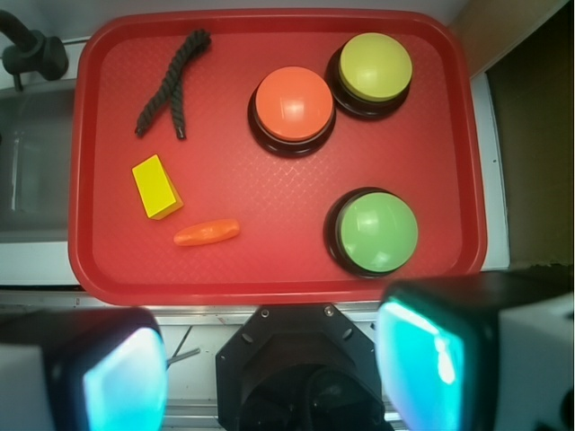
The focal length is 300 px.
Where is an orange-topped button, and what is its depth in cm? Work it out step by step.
Position in the image: (293, 107)
Edges: (254, 104), (333, 104)
Size in pixels = 333 - 254 = 79 px
True size ≈ 7.2 cm
Distance from the camera = focal length × true size / size in pixels = 300 × 7.2 / 79 = 27.3 cm
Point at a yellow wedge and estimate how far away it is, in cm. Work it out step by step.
Position in the image: (156, 187)
Edges: (140, 196), (170, 180)
Size in pixels = √((170 - 140)² + (196 - 180)²) = 34 px
True size ≈ 3.3 cm
Distance from the camera = focal length × true size / size in pixels = 300 × 3.3 / 34 = 29.1 cm
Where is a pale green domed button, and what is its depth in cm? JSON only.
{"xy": [376, 232], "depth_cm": 25.3}
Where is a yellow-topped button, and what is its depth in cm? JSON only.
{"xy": [375, 67], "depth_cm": 27.1}
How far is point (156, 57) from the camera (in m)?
0.304
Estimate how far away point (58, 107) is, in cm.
31.0
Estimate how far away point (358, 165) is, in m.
0.298
